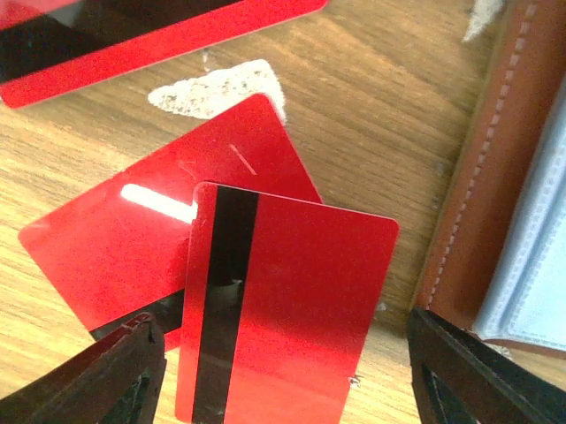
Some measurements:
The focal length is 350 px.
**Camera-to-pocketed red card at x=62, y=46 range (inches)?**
Roughly 3.3 inches.

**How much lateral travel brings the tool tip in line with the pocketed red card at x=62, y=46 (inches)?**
Left 2.1 inches.

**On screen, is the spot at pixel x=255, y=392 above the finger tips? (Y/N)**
N.

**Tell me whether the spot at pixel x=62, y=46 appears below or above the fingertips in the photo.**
Above.

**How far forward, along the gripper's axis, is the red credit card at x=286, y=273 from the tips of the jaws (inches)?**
Roughly 0.3 inches.

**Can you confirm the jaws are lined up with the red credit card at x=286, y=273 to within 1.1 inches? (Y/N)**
Y.

